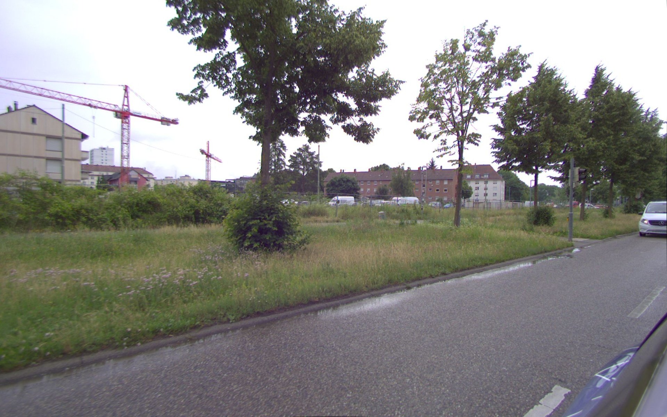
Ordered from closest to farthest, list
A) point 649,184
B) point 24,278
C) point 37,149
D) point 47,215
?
1. point 24,278
2. point 47,215
3. point 37,149
4. point 649,184

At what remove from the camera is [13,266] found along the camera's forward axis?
7187mm

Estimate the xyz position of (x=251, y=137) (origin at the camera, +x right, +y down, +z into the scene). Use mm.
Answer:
(-2512, -2072, 11130)

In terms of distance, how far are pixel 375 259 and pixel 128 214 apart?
13157mm

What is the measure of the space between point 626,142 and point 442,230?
77.1 feet

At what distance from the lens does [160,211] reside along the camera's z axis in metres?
17.1

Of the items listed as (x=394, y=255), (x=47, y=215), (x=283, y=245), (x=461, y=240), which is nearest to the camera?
(x=394, y=255)

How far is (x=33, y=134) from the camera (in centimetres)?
4412

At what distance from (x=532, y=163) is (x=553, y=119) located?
9.63 feet

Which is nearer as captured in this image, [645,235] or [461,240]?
[461,240]

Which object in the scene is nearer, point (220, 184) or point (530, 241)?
point (530, 241)

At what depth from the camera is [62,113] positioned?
95.1 ft

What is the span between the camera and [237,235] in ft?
29.0

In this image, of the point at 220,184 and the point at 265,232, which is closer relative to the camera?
the point at 265,232

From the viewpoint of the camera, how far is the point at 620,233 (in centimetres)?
1796

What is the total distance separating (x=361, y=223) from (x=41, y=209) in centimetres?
1439

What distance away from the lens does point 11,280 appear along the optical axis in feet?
17.4

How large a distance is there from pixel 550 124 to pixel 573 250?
9.50 metres

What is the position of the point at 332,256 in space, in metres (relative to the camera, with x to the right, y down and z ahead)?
(0.09, 1.29, 8.78)

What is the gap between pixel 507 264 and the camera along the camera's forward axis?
9.32 metres

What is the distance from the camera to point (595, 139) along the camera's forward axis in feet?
84.6

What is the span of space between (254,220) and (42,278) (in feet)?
13.5

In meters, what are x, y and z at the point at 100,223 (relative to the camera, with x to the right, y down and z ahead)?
(-9.97, 0.81, 15.02)
